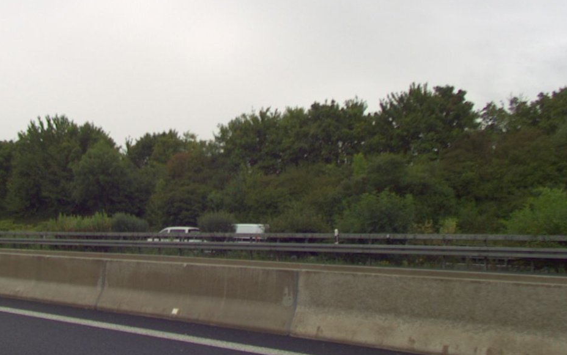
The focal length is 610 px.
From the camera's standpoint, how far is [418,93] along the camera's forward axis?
52.9 meters

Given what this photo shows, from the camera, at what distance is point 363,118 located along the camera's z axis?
58.8 metres

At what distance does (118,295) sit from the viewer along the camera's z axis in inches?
366

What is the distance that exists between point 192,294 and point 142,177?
56.0 meters

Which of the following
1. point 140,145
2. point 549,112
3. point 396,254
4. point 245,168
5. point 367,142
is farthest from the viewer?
point 140,145

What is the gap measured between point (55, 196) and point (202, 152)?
65.3 ft

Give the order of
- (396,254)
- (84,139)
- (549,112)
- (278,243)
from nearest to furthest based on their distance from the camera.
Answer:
(396,254), (278,243), (549,112), (84,139)

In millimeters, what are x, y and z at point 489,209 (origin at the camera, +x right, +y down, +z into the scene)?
(13162, 2124, 43899)

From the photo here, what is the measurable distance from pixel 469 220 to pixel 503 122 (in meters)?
12.7

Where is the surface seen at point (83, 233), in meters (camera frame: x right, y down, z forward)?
(-10.96, 2.97, 32.32)

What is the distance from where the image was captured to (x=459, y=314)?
6.85 metres

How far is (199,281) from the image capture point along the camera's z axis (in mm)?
8619

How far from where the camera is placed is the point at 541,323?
656 centimetres

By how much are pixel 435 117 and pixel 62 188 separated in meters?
38.6

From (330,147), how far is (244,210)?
9.57 m

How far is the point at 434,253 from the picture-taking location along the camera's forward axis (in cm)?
2279

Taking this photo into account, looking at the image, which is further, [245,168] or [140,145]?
[140,145]

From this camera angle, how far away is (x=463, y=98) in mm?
52763

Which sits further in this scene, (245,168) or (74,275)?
(245,168)

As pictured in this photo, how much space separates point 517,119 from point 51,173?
4651cm

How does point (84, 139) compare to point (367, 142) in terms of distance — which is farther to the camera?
point (84, 139)

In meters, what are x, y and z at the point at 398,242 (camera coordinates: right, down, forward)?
(4.33, 2.50, 25.11)

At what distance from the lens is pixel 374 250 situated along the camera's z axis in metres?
23.8
